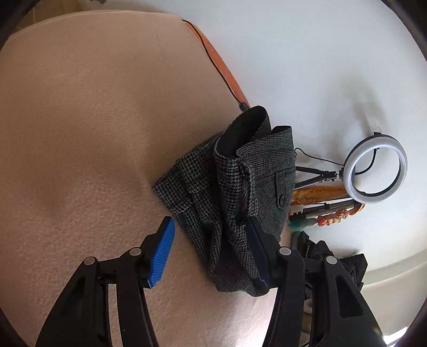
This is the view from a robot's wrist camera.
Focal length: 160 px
Q: Which one is deeper in the image, the pants @ (240, 186) or point (235, 70)? Reply in plain English.
A: Between the pants @ (240, 186) and point (235, 70), the one that lies farther from the camera is point (235, 70).
Q: Which one is deeper in the image, point (308, 205) or point (129, 80)? Reply in plain English.
A: Between point (308, 205) and point (129, 80), the one that lies farther from the camera is point (308, 205).
Q: Which one is deeper in the image, point (175, 63) or point (86, 93)? Reply in plain English.
A: Between point (175, 63) and point (86, 93), the one that lies farther from the camera is point (175, 63).
Q: I want to know how far point (213, 198) is from the camera. Reply in plain English.
A: Point (213, 198) sits 0.143 m from the camera.
Q: Need depth of point (235, 186) from the camera. Reply in plain English.
A: The z-distance from the camera to point (235, 186) is 0.130 m.
Q: Tell me the distance between the pants @ (240, 186) and point (308, 205). Reply in plain English.
A: The estimated distance from point (308, 205) to the pants @ (240, 186) is 0.547 m.
Q: Estimate the true distance between point (86, 93) and point (129, 80). Reply in plain English.
A: Measured point to point, point (86, 93) and point (129, 80) are 0.050 m apart.
